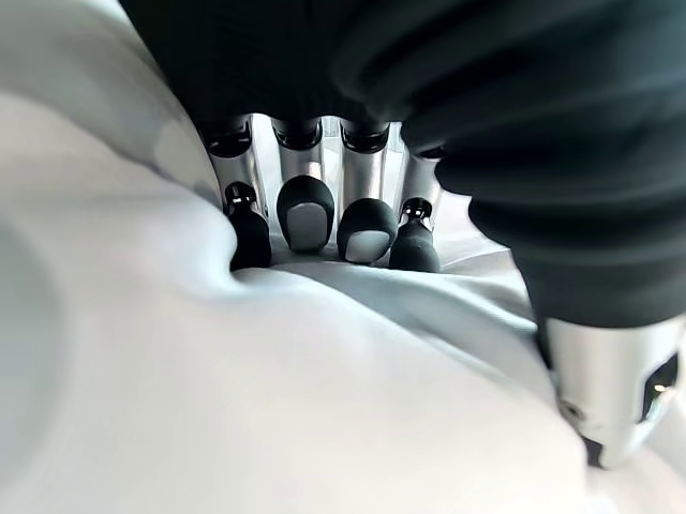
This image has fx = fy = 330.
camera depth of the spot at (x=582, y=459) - 8 centimeters.
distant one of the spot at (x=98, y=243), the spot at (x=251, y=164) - The spot at (x=251, y=164).
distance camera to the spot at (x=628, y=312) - 7 centimeters.
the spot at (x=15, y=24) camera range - 6 centimeters.
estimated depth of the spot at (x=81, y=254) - 6 centimeters.
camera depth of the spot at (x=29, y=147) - 6 centimeters.
